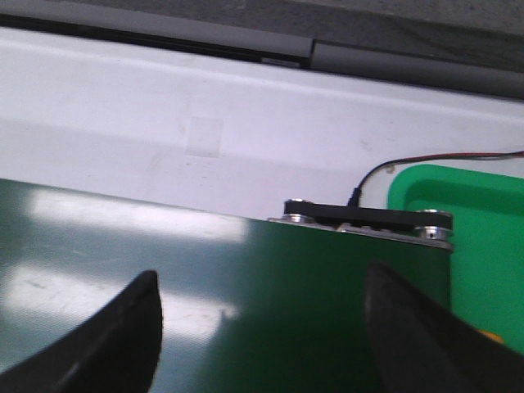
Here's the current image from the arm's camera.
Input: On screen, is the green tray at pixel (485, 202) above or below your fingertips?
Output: above
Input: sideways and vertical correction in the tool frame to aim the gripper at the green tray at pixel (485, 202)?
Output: 18.8 cm right, 6.4 cm down
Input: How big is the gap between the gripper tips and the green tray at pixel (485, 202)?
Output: 30.0 cm
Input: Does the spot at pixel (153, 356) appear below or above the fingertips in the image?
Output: below
